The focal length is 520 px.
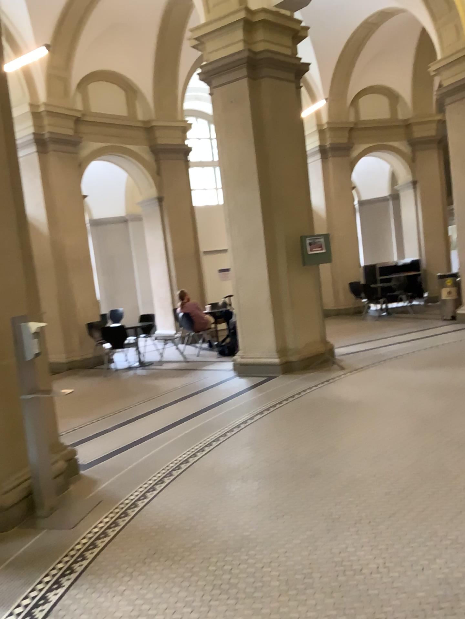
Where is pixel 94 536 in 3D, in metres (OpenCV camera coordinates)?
(-0.82, 1.36, 3.07)

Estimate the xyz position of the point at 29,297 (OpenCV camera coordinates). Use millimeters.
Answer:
(-1546, -78, 3920)

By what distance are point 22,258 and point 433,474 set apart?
3239 mm

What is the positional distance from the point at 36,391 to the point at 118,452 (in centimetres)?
112

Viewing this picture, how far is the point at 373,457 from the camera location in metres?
3.77

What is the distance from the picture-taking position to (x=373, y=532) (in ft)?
9.06

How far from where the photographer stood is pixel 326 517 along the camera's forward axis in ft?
9.74

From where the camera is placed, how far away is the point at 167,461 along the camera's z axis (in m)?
4.14

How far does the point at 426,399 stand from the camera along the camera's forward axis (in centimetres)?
499

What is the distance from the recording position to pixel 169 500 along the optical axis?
3.43 m

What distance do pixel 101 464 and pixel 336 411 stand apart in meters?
2.20

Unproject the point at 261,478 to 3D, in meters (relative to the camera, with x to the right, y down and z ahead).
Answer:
(0.20, 1.19, 3.61)

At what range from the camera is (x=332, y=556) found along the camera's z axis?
258cm

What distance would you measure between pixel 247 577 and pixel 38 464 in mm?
1675

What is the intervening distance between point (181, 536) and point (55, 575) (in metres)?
0.68

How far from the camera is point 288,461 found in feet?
12.7

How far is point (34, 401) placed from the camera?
11.3 feet
